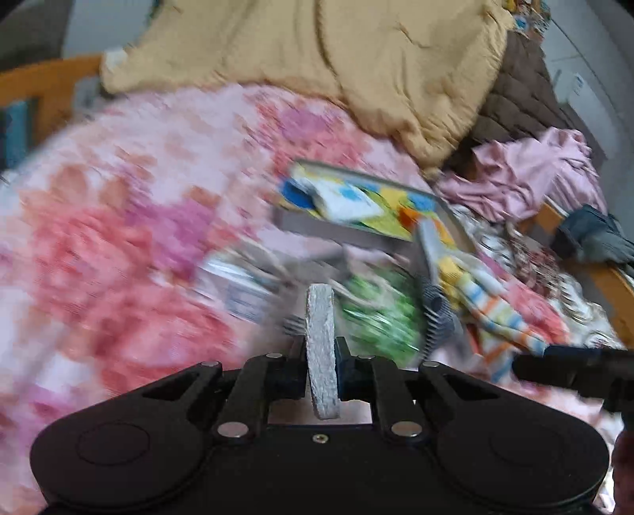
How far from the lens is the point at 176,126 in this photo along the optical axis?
455 millimetres

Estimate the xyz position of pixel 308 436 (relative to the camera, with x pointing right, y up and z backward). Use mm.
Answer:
(-3, -36, -59)

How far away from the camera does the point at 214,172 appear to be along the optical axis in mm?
431

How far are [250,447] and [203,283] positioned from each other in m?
0.235

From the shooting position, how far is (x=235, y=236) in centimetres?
37.4

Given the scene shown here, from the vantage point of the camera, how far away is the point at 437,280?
1.124 ft

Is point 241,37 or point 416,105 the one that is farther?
point 416,105

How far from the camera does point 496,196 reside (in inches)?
25.32

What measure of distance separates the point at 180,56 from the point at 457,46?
90.0cm

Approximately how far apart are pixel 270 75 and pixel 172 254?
64.7 centimetres

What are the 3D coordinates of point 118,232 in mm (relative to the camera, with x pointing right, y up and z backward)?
(-200, 41, -241)

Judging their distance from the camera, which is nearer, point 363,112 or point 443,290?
point 443,290

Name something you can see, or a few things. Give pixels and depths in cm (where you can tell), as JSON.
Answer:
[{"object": "brown quilt", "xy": [519, 99], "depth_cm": 66.9}, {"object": "tan quilt", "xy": [357, 67], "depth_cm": 76.8}, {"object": "dark glove", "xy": [594, 238]}]

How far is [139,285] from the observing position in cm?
22.7

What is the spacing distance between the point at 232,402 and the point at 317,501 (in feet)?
0.120

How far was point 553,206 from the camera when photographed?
569 mm

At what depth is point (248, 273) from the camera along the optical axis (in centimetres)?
27.8

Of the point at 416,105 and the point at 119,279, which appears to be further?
the point at 416,105
